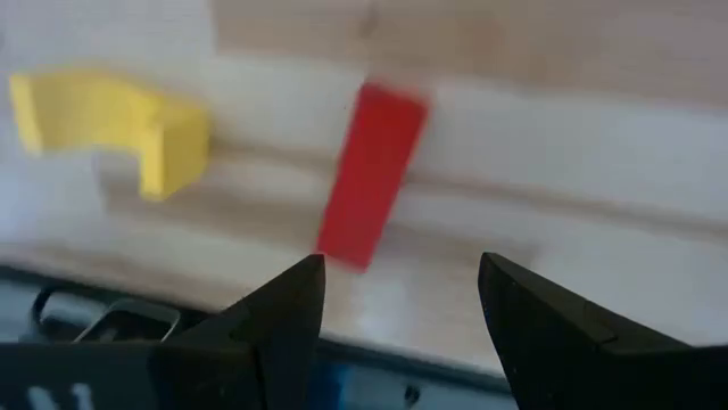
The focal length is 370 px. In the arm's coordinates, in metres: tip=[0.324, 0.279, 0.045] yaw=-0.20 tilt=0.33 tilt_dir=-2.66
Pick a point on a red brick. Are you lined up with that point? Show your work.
Red brick: pixel (372, 171)
Where the gripper would land: (426, 189)
Offset right in the picture ≈ -0.020 m
Offset up in the picture ≈ 0.011 m
Picture right, in the arm's axes = (cos(yaw), sin(yaw)) = (cos(-0.20), sin(-0.20)) = (0.980, -0.199)
Picture up, in the arm's axes = (-sin(yaw), cos(yaw)) = (0.199, 0.980)
Move = offset right × picture right + offset up × picture up = -0.020 × (0.980, -0.199) + 0.011 × (0.199, 0.980) = (-0.017, 0.015) m
Goal = tip + move = (0.324, 0.279) + (-0.017, 0.015) = (0.307, 0.294) m
Distance to move = √((-0.017)² + 0.015²) = 0.023 m
Lined up (within 0.02 m)? 0.023 ≥ 0.02, so no
